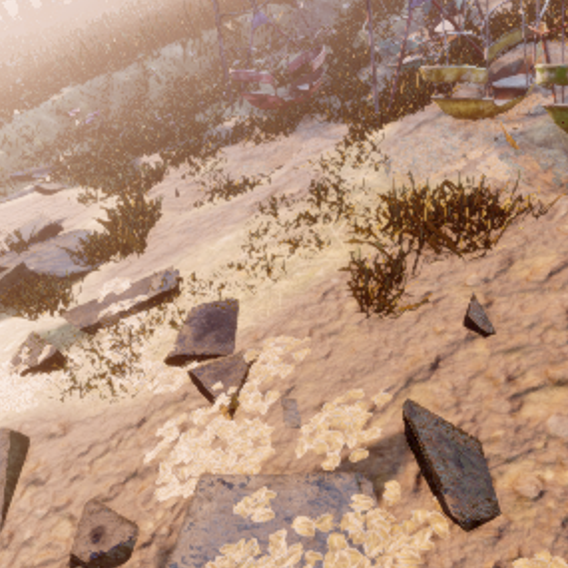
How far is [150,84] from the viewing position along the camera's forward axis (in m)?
21.9

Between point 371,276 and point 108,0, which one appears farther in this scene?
point 108,0

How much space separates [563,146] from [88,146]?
13.7m

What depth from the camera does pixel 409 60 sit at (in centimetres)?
1339

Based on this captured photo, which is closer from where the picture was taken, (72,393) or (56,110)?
(72,393)

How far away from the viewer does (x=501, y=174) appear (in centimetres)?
827

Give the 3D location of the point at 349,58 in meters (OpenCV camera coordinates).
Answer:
(1.83, -5.80, 17.46)

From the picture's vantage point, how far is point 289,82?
56.5 feet

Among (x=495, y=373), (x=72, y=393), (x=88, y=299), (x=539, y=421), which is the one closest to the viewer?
(x=539, y=421)

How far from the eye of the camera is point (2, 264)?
36.7 ft

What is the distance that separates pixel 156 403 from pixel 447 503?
11.3 feet

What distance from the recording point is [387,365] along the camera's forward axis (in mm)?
5638

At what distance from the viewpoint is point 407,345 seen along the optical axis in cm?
579

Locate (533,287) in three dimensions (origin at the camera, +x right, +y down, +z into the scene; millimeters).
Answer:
(2360, 59, 5854)

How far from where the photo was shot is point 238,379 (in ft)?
20.2

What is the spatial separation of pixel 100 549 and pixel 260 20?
14.4 meters

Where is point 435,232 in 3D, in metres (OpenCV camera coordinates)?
(1.69, -0.53, 7.00)

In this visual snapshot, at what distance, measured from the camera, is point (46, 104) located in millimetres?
22397

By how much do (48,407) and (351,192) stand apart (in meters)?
5.04

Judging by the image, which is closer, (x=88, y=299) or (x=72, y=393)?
(x=72, y=393)

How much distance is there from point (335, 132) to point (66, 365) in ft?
24.0

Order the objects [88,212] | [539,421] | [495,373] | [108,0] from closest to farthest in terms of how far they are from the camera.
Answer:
[539,421] < [495,373] < [88,212] < [108,0]

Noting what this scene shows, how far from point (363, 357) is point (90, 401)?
3.07 metres
